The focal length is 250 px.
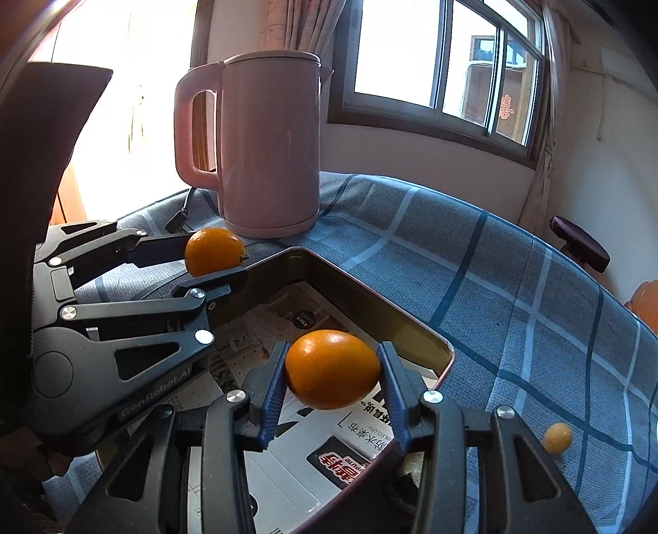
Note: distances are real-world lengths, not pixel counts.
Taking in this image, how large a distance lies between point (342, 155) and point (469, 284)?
0.937m

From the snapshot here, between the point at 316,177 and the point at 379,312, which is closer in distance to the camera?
the point at 379,312

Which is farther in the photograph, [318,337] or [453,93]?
[453,93]

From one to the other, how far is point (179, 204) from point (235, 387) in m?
0.306

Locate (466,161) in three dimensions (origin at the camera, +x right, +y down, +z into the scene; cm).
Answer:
(79.6, -72.4, 121.9)

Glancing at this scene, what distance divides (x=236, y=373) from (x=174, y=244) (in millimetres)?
96

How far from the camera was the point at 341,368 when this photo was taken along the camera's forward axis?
90 mm

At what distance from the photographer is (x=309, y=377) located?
3.53 inches

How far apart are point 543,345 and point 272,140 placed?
0.368 metres

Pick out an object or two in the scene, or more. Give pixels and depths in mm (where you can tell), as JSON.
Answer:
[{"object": "tray", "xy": [370, 304], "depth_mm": 176}, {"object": "small yellow fruit", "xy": [557, 438]}]

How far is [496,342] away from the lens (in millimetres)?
198

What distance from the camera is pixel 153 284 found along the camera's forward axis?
205mm

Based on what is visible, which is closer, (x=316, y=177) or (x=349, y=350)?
(x=349, y=350)

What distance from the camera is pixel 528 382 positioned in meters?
0.159

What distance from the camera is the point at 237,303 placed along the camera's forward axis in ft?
0.624

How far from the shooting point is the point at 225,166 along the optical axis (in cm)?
26.1

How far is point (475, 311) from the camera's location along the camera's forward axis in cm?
23.0

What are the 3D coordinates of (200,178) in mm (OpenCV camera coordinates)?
(-168, -134, 272)
